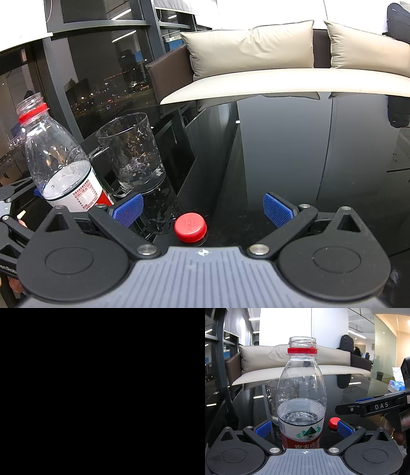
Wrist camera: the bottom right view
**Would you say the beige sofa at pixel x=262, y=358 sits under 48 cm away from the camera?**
No.

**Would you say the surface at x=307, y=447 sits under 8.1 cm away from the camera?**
No.

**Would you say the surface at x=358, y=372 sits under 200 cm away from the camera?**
Yes.

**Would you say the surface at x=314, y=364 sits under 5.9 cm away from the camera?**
No.

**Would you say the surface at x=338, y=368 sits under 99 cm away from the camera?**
No.

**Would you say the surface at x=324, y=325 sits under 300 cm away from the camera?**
Yes.

